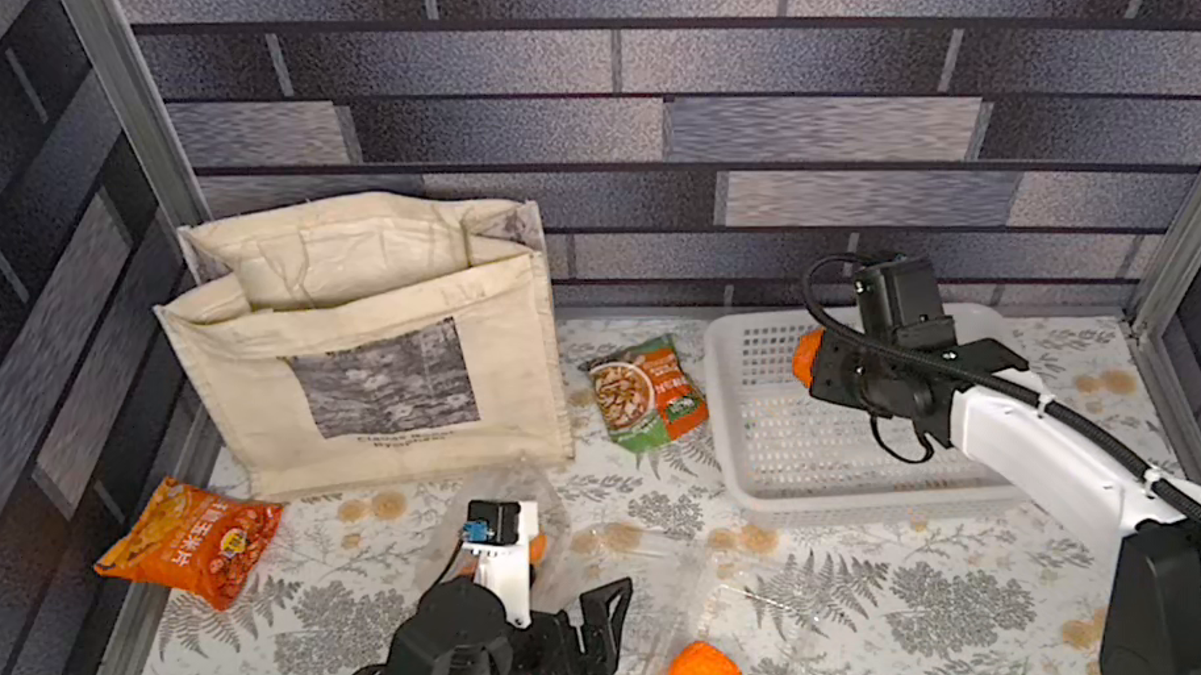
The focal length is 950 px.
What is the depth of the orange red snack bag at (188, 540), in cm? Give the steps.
Edge pixels: (173, 588), (203, 491)
Physical span: about 10.6 cm
Apparent span = sqrt((203 - 173)^2 + (588 - 491)^2) = 102 px
Distance = focal length * physical span / apparent span = 950 * 10.6 / 102 = 98.7 cm
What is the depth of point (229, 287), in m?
0.87
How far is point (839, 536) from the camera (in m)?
1.03
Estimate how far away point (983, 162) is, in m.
1.11
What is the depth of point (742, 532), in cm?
103.1
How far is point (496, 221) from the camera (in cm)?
92.1
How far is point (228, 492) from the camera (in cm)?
106.4
